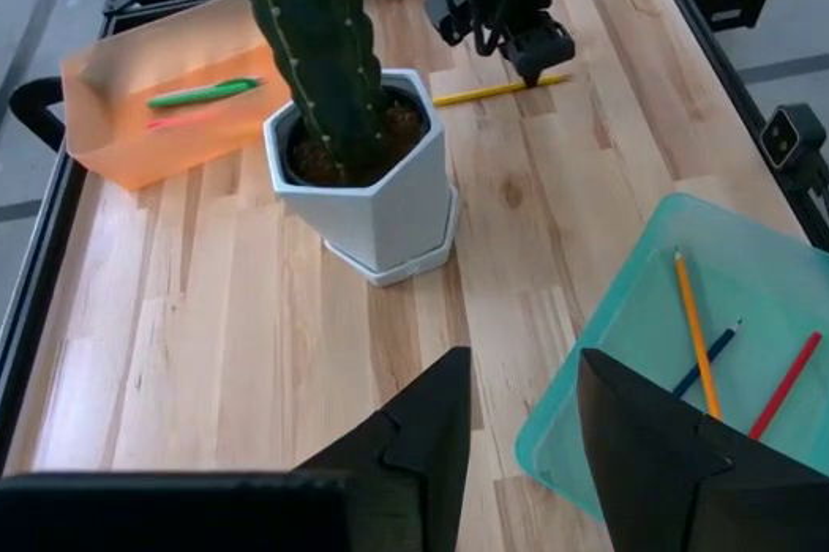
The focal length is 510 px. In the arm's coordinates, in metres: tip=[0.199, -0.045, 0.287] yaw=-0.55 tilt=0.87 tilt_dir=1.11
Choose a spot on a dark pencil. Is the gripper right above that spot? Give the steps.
Dark pencil: pixel (720, 344)
Going straight down, the gripper lands at: (545, 517)
Gap right in the picture ≈ 0.150 m
Gap up in the picture ≈ 0.128 m
Picture right, in the arm's axes = (cos(yaw), sin(yaw)) = (cos(-0.55), sin(-0.55)) = (0.853, -0.523)
Picture up, in the arm's axes = (-sin(yaw), cos(yaw)) = (0.523, 0.853)
Move = gap right · picture right + gap up · picture up = 0.150 · (0.853, -0.523) + 0.128 · (0.523, 0.853) = (0.195, 0.031) m
New position = tip + move = (0.199, -0.045) + (0.195, 0.031) = (0.394, -0.014) m
Length of the move = √(0.195² + 0.031²) = 0.197 m
Lined up (within 0.02 m)? 0.197 ≥ 0.02, so no
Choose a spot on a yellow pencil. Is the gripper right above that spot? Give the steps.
Yellow pencil: pixel (681, 264)
Going straight down, the gripper lands at: (545, 517)
Gap right in the picture ≈ 0.132 m
Gap up in the picture ≈ 0.205 m
Picture right, in the arm's axes = (cos(yaw), sin(yaw)) = (cos(-0.55), sin(-0.55)) = (0.853, -0.523)
Picture up, in the arm's axes = (-sin(yaw), cos(yaw)) = (0.523, 0.853)
Move = gap right · picture right + gap up · picture up = 0.132 · (0.853, -0.523) + 0.205 · (0.523, 0.853) = (0.220, 0.106) m
New position = tip + move = (0.199, -0.045) + (0.220, 0.106) = (0.419, 0.061) m
Length of the move = √(0.220² + 0.106²) = 0.244 m
Lined up (within 0.02 m)? 0.244 ≥ 0.02, so no
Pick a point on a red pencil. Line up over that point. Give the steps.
Red pencil: pixel (796, 366)
Going straight down, the gripper lands at: (545, 517)
Gap right in the picture ≈ 0.205 m
Gap up in the picture ≈ 0.107 m
Picture right, in the arm's axes = (cos(yaw), sin(yaw)) = (cos(-0.55), sin(-0.55)) = (0.853, -0.523)
Picture up, in the arm's axes = (-sin(yaw), cos(yaw)) = (0.523, 0.853)
Move = gap right · picture right + gap up · picture up = 0.205 · (0.853, -0.523) + 0.107 · (0.523, 0.853) = (0.231, -0.016) m
New position = tip + move = (0.199, -0.045) + (0.231, -0.016) = (0.430, -0.061) m
Length of the move = √(0.231² + (-0.016)²) = 0.232 m
Lined up before moving (within 0.02 m)? 0.232 ≥ 0.02, so no
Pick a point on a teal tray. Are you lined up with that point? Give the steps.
Teal tray: pixel (769, 281)
Going straight down, the gripper lands at: (545, 517)
Gap right in the picture ≈ 0.201 m
Gap up in the picture ≈ 0.182 m
Picture right, in the arm's axes = (cos(yaw), sin(yaw)) = (cos(-0.55), sin(-0.55)) = (0.853, -0.523)
Picture up, in the arm's axes = (-sin(yaw), cos(yaw)) = (0.523, 0.853)
Move = gap right · picture right + gap up · picture up = 0.201 · (0.853, -0.523) + 0.182 · (0.523, 0.853) = (0.267, 0.050) m
New position = tip + move = (0.199, -0.045) + (0.267, 0.050) = (0.466, 0.005) m
Length of the move = √(0.267² + 0.050²) = 0.272 m
Lined up (within 0.02 m)? 0.272 ≥ 0.02, so no
